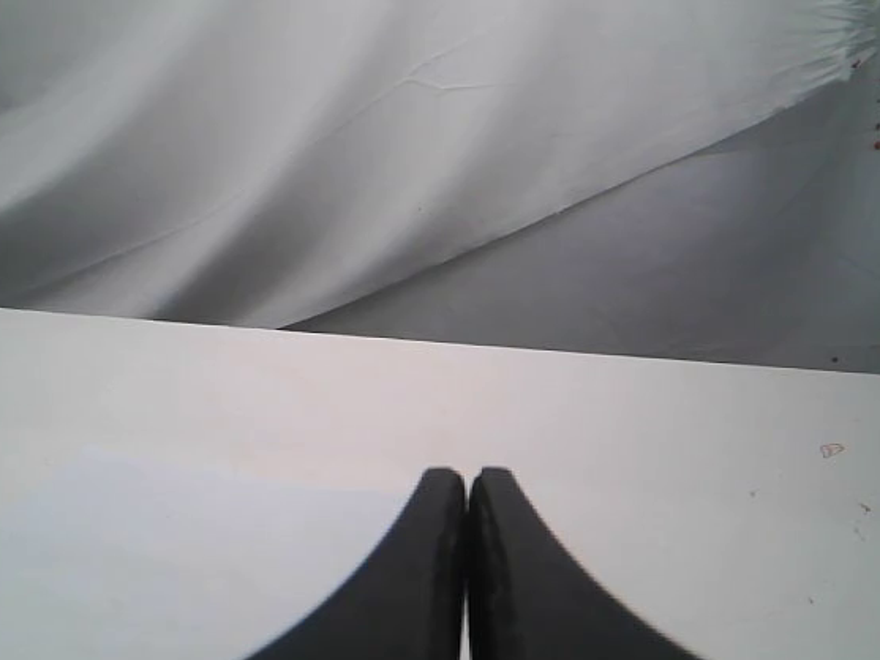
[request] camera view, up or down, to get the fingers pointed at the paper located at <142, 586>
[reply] In the camera picture, the vertical way to aim at the paper located at <142, 586> is down.
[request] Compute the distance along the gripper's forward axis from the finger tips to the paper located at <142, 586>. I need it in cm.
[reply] In the pointing direction, the distance still to close between the jaws and the paper located at <142, 586> is 27.6 centimeters.
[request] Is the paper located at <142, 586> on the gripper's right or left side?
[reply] From the hand's current position, the paper located at <142, 586> is to the left.
